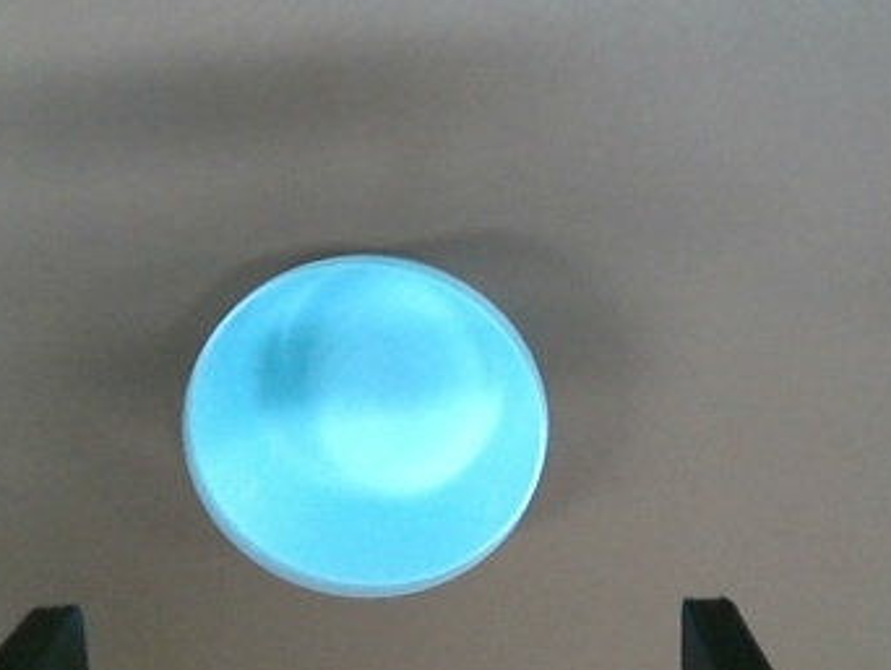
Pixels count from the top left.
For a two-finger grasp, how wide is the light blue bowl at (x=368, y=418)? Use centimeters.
12.1

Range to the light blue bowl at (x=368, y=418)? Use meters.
0.374

